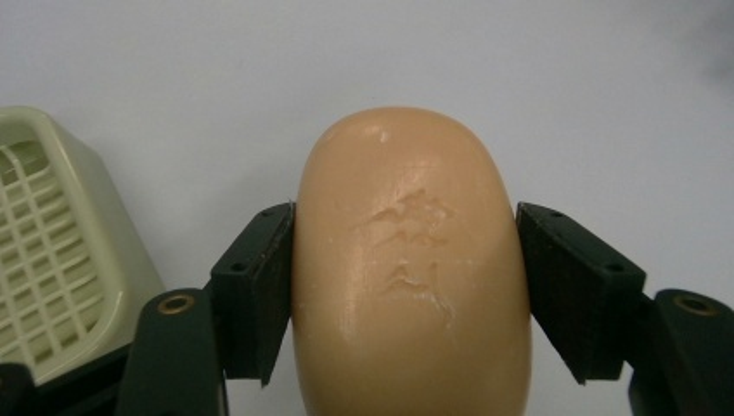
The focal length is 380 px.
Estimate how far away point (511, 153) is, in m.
0.20
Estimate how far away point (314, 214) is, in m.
0.08
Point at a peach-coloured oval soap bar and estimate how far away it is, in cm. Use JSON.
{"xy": [411, 314], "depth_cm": 7.2}
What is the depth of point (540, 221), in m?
0.09
